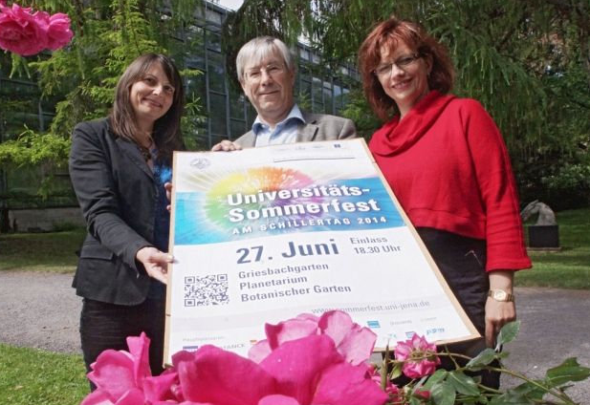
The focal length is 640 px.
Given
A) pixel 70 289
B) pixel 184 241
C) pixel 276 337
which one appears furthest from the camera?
pixel 70 289

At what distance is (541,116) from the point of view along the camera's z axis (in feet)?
28.8

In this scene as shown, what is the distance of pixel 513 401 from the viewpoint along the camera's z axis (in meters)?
0.66

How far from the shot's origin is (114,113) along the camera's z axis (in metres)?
2.47

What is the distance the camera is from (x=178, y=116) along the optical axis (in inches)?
103

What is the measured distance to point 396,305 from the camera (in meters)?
1.16

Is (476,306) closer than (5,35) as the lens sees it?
No

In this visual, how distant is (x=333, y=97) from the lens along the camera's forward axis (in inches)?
1150

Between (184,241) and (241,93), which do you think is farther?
(241,93)

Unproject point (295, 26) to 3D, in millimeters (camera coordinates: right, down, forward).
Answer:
(11, -2104, 7671)

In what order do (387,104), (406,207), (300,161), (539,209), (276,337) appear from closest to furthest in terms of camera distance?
1. (276,337)
2. (300,161)
3. (406,207)
4. (387,104)
5. (539,209)

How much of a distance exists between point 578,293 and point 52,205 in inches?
793

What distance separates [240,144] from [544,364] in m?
4.15

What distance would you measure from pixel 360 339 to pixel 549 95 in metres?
11.0

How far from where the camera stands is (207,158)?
169 centimetres

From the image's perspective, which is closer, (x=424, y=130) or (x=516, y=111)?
(x=424, y=130)

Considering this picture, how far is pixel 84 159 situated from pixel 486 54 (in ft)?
20.1

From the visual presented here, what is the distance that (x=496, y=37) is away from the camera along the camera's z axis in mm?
9207

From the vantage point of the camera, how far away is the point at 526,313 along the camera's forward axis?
7835 millimetres

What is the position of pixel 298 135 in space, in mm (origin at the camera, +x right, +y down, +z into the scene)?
(14, -244, 2330)

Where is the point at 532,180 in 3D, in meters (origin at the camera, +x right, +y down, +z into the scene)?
(9.72, -0.92, 26.37)

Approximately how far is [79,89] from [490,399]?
14.0 m

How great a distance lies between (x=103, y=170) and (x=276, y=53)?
74 cm
